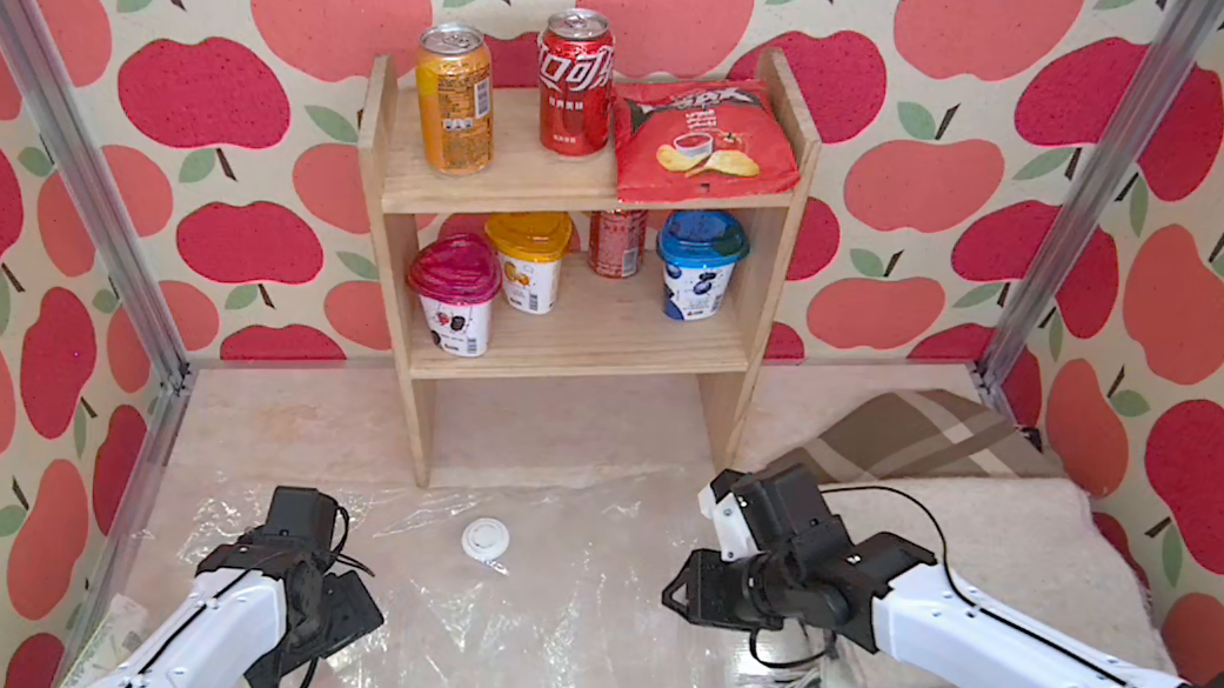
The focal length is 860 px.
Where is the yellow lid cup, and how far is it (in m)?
(530, 248), 0.924 m
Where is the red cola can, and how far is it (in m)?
(575, 53), 0.731 m
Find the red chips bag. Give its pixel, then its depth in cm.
(673, 141), 76.2 cm
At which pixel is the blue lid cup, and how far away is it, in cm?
(700, 252), 91.4 cm
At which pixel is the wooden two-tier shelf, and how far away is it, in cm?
(602, 333), 98.2 cm
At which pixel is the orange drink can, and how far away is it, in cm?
(454, 61), 71.4 cm
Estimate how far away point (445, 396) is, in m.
1.201
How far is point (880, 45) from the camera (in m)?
0.935
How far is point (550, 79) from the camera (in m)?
0.752
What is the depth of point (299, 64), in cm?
94.5
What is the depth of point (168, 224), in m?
1.099
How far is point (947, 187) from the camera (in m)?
1.062
